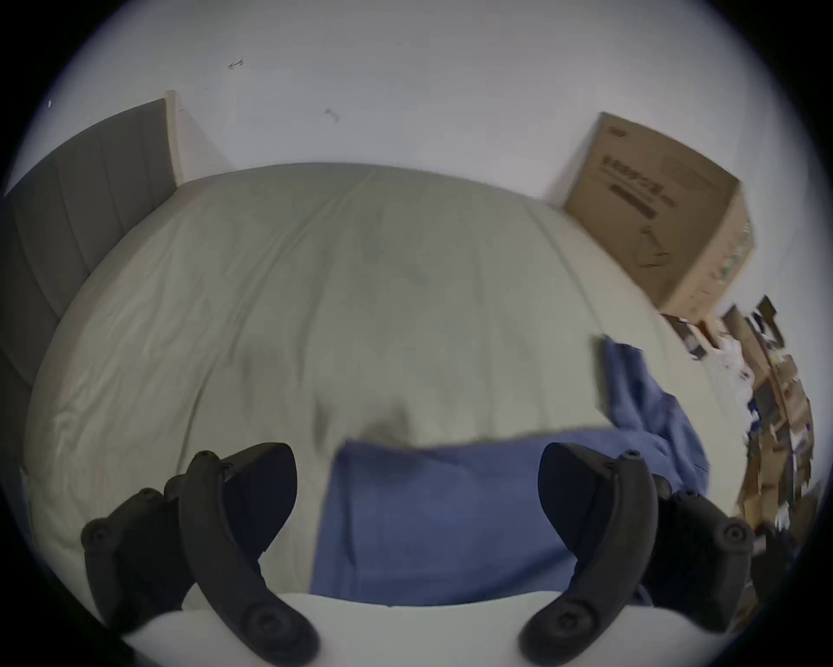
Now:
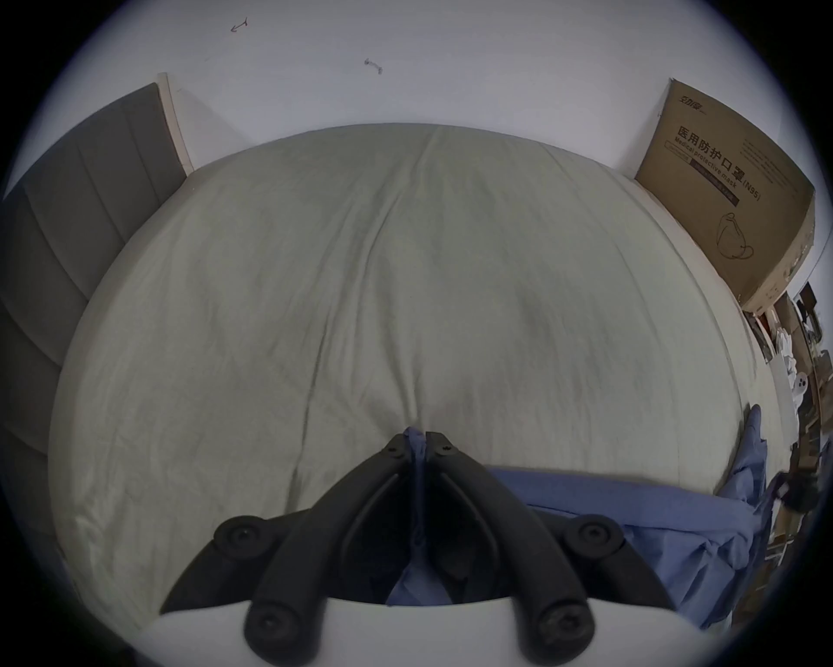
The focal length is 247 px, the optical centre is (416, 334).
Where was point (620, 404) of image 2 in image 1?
[422, 338]
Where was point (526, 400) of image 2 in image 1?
[347, 325]
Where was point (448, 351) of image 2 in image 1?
[311, 300]
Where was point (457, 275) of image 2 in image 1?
[331, 267]
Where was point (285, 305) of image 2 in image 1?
[237, 278]
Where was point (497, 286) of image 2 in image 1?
[353, 273]
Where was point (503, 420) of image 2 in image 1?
[329, 333]
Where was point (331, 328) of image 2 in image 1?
[257, 289]
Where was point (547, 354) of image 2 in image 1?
[370, 306]
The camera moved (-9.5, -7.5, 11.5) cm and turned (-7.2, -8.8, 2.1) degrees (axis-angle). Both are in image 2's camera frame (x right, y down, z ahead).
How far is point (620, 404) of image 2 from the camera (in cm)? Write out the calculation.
In image 1: (422, 338)
Lens distortion: too large to triangulate
Depth ≈ 12.7 cm
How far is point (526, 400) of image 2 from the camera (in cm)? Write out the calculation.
In image 1: (347, 325)
Lens distortion: too large to triangulate
Depth ≈ 12.9 cm
